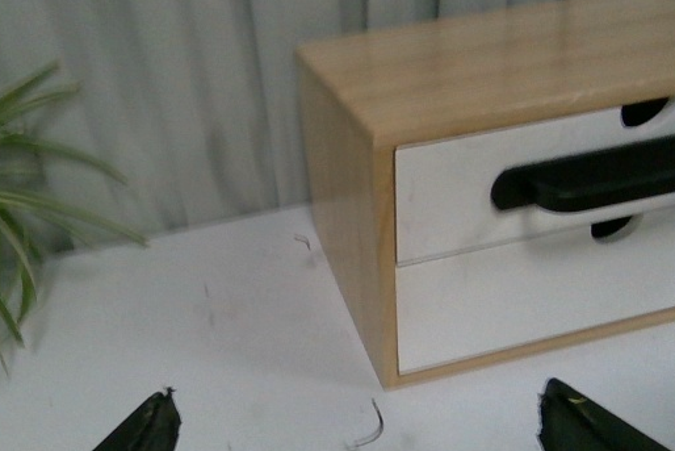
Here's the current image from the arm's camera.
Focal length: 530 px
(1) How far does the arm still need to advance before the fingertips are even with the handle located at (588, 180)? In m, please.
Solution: 0.214
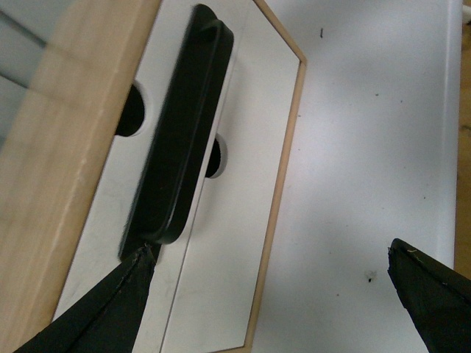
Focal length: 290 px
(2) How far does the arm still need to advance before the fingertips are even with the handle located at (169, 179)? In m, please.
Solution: 0.082
